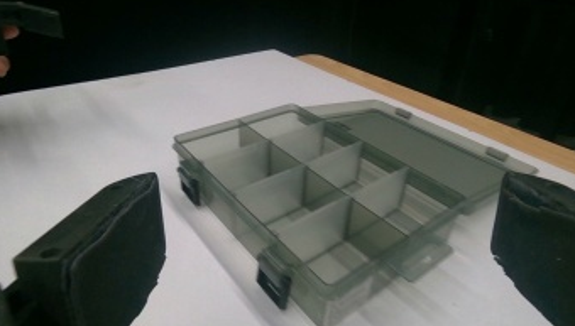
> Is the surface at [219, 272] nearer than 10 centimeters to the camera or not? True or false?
False.
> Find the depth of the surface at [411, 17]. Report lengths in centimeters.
About 146.8 centimeters.
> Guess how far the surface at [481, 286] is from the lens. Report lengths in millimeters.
About 235 millimeters.
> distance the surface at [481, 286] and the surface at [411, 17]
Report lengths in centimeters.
About 145.1 centimeters.
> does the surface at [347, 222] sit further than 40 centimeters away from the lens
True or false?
False.
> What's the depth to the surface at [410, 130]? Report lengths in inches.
About 16.0 inches.
